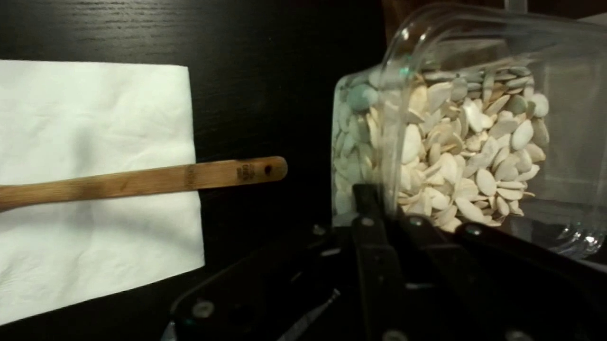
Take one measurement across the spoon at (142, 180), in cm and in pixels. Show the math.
True span ≈ 1.9 cm
Endpoints: (141, 170), (144, 195)
Span in pixels = sqrt((144 - 141)^2 + (195 - 170)^2) = 25 px
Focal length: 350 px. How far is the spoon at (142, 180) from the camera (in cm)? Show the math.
Distance = focal length * true span / span in pixels = 350 * 1.9 / 25 = 26.6 cm
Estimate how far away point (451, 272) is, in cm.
9.2
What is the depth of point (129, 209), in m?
0.26
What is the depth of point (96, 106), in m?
0.24
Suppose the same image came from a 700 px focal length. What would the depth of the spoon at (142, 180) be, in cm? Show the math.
Distance = focal length * true span / span in pixels = 700 * 1.9 / 25 = 53.2 cm
